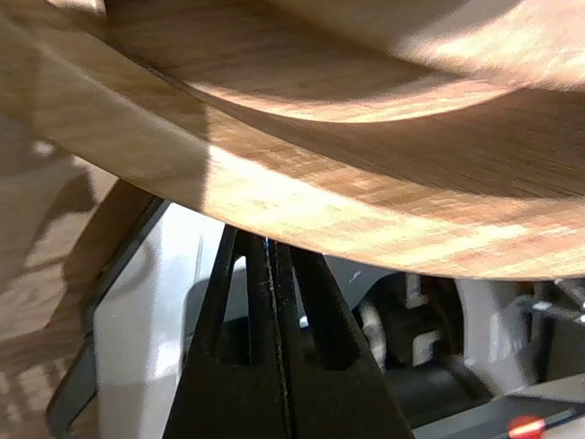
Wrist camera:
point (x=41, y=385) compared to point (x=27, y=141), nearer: Point (x=27, y=141).
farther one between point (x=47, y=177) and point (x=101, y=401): Point (x=47, y=177).
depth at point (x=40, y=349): 0.72 metres.
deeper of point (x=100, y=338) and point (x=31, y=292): Point (x=31, y=292).
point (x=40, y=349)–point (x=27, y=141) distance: 0.33 metres.
